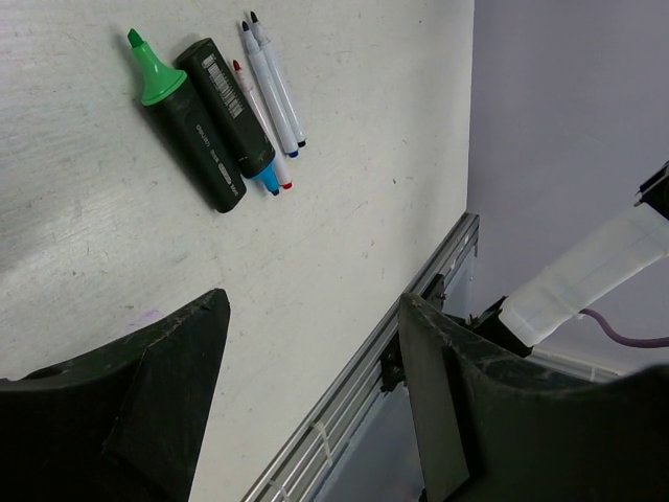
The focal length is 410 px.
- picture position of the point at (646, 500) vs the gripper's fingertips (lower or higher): lower
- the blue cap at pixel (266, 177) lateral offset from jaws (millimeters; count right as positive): -33
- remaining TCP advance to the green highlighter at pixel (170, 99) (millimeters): 92
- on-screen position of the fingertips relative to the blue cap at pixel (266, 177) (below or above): below
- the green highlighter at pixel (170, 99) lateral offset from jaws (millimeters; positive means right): -67
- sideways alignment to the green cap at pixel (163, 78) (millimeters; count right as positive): -69
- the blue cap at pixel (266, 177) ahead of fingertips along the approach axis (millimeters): 119
